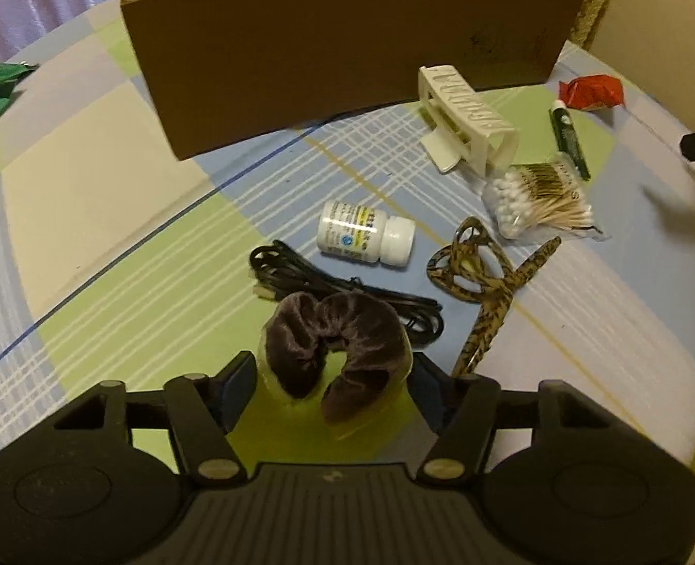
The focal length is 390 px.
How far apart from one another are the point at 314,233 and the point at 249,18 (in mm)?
123

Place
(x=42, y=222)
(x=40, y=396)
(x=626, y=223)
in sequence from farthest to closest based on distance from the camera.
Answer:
(x=626, y=223) > (x=42, y=222) > (x=40, y=396)

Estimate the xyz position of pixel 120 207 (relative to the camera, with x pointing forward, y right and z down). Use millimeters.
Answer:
(209, -143, -46)

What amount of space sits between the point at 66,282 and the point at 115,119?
142 mm

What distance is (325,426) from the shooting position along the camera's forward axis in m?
0.163

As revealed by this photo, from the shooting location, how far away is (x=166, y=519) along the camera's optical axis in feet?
0.150

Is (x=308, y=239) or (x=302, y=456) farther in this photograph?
(x=308, y=239)

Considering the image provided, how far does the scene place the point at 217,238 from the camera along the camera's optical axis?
0.671 feet

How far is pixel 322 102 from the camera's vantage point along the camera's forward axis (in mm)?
232

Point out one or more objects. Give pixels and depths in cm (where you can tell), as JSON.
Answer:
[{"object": "red packet", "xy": [592, 91], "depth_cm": 26.1}, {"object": "dark brown velvet scrunchie", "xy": [339, 350]}, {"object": "black cable", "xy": [313, 275]}, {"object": "brown box", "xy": [339, 56], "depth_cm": 20.2}, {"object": "white pill bottle", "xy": [365, 239], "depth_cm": 18.3}, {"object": "green tube", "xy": [569, 136], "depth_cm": 24.5}]

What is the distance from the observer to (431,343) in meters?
0.182

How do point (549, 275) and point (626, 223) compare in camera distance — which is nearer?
point (549, 275)

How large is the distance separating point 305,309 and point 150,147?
181mm

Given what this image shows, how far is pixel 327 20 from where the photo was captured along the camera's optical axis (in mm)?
176

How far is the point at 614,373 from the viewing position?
0.176 metres

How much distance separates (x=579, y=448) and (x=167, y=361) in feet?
0.573

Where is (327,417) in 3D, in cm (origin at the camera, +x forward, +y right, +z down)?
(13.3, -0.7, 4.9)

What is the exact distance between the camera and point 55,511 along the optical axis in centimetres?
3.9
